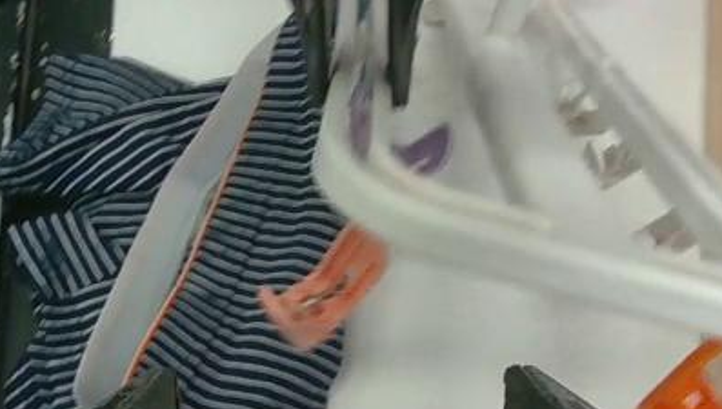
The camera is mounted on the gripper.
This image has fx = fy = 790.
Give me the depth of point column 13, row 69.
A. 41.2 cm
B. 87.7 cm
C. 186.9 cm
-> A
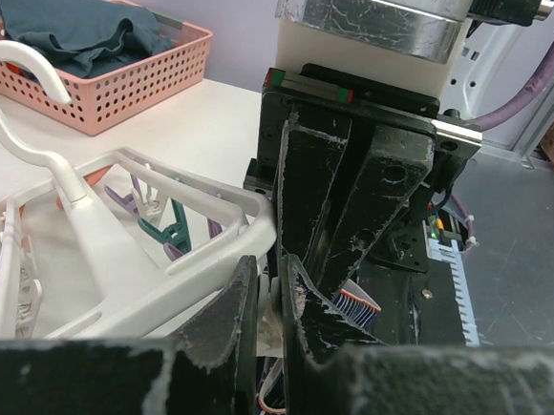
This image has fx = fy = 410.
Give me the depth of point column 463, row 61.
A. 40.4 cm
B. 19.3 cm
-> A
